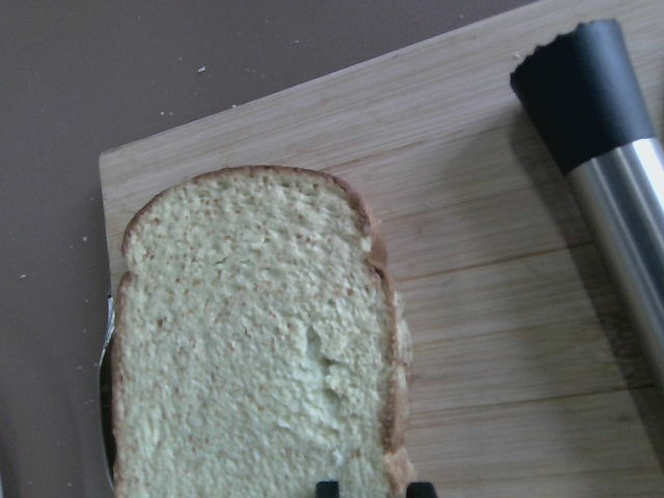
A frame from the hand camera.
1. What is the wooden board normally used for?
cutting or preparing food
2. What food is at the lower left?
sliced bread
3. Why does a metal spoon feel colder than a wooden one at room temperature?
Metal conducts heat away from your hand faster than wood does.
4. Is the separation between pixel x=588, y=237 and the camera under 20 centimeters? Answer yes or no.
Yes
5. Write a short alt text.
Sliced bread sits on a wooden board near a silver cylindrical object with a black end.
